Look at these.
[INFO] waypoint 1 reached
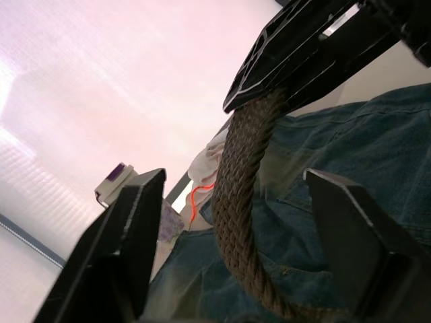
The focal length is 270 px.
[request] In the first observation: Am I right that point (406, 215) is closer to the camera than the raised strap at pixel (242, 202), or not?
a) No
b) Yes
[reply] a
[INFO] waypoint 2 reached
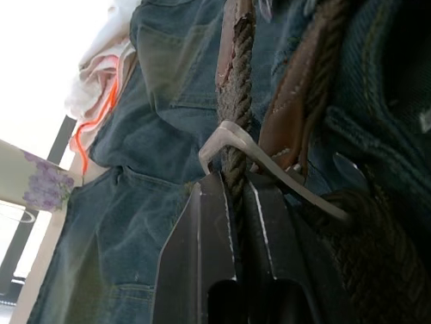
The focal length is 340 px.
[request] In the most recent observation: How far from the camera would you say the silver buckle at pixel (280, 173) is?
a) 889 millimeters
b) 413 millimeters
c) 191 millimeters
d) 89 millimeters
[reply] d
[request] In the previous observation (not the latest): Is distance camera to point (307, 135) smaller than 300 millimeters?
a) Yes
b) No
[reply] b
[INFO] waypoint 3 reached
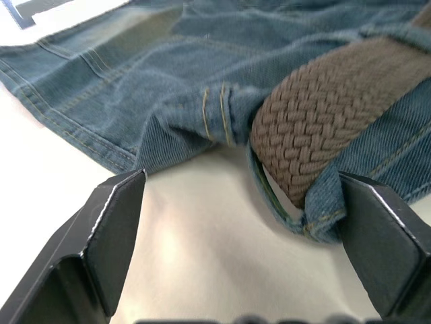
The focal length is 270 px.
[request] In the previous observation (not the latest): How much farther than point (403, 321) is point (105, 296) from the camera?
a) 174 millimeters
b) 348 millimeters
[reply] a
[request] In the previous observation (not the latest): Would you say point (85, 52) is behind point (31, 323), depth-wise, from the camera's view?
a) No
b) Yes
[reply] b
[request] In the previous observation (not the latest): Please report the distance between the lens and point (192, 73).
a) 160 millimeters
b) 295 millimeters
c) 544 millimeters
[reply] b
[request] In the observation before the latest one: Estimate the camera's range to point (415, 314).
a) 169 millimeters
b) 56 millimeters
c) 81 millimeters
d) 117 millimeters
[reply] c
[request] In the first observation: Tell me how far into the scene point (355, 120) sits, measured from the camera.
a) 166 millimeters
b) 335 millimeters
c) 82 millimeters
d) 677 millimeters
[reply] b
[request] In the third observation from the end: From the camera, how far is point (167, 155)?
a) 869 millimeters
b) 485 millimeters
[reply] a
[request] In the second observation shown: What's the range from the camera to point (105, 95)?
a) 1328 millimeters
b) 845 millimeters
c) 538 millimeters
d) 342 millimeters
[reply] c
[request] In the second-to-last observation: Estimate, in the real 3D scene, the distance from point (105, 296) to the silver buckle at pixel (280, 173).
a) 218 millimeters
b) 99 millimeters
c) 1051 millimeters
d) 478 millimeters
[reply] a
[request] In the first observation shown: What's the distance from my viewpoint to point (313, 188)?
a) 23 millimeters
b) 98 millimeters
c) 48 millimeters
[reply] b
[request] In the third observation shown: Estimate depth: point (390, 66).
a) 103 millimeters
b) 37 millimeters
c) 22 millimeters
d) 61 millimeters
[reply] a
